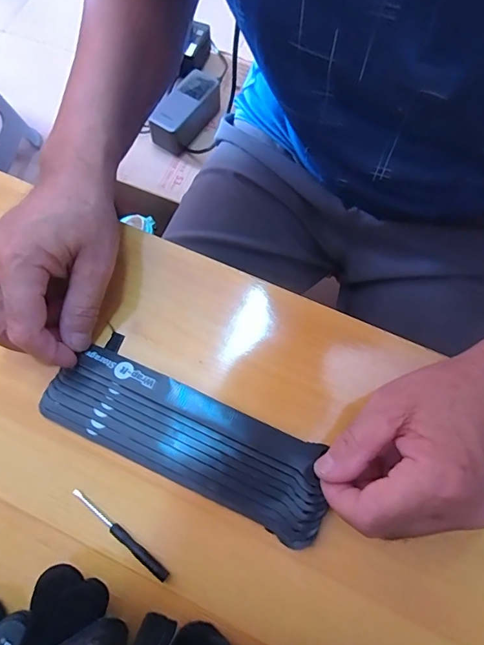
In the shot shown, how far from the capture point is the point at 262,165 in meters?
0.444

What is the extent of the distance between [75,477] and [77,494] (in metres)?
0.011

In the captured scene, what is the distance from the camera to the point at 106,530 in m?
0.258

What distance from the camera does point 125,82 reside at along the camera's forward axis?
12.06 inches

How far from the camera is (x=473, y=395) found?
8.56 inches

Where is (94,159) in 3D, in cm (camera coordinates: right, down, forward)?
(-9.9, -10.9, 27.9)

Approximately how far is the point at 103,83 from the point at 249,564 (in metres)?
0.336

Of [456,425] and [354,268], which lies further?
[354,268]

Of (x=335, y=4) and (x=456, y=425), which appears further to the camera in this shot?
(x=335, y=4)

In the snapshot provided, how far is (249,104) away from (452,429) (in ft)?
1.347

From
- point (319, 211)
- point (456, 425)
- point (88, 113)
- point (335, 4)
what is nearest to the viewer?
point (456, 425)

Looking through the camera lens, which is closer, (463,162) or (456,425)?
(456,425)

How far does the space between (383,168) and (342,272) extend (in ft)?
0.527

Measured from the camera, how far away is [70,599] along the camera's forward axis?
0.205m

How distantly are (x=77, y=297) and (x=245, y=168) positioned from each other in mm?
253

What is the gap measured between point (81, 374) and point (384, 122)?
27.4 centimetres

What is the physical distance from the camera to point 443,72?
0.771ft

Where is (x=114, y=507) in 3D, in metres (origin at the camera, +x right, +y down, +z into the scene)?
(-0.082, 0.119, 0.261)

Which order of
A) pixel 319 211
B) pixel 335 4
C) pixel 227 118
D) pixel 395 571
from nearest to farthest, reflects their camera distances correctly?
pixel 335 4 → pixel 395 571 → pixel 319 211 → pixel 227 118

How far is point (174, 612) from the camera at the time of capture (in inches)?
9.42

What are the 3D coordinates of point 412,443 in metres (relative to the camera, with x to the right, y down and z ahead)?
(0.090, 0.064, 0.217)

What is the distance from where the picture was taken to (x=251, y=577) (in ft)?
0.810

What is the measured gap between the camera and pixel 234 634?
23.2 centimetres
